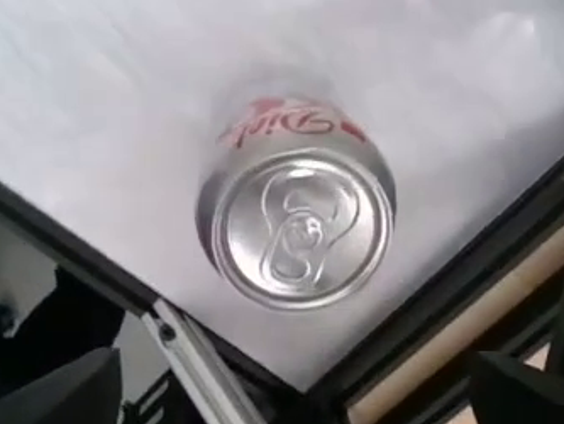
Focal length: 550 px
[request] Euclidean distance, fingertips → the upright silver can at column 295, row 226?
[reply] About 0.065 m
